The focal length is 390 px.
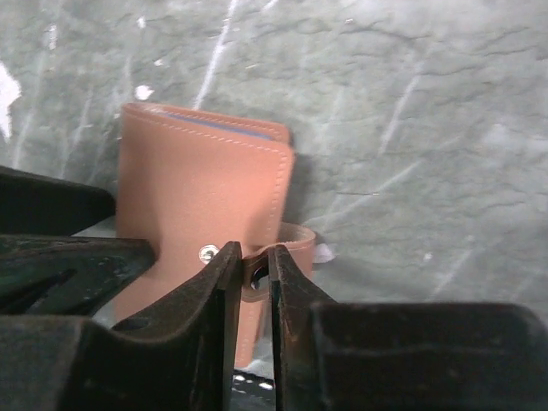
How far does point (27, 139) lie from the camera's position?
201 millimetres

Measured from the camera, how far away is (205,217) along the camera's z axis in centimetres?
15.5

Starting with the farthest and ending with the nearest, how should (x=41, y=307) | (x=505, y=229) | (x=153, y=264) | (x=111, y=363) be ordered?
1. (x=153, y=264)
2. (x=505, y=229)
3. (x=41, y=307)
4. (x=111, y=363)

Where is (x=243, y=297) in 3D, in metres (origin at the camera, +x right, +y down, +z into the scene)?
(-0.012, 0.037, 0.158)

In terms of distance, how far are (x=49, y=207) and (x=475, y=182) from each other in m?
0.175

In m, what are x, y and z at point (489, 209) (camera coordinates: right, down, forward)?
(0.080, 0.001, 0.146)

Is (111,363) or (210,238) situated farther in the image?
(210,238)

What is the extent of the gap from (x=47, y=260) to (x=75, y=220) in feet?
0.209

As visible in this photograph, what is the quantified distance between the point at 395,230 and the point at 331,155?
4.0 centimetres

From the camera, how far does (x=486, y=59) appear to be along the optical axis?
134 millimetres

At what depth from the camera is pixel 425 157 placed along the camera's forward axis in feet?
0.485

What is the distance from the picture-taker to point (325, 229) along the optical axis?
16.7 centimetres

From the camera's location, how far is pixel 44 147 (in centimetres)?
19.9

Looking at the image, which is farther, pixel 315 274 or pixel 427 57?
pixel 315 274

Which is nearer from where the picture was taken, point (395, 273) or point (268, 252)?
point (268, 252)

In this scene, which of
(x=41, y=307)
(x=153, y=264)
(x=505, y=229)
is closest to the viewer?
(x=41, y=307)

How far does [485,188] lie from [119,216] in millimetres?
151

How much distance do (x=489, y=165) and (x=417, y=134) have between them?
2.8 cm

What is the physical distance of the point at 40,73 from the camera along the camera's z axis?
187 mm

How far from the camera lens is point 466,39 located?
134mm

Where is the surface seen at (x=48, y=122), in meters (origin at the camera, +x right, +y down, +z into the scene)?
(-0.113, -0.041, 0.194)

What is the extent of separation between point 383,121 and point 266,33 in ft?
0.186

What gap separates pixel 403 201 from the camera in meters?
0.155
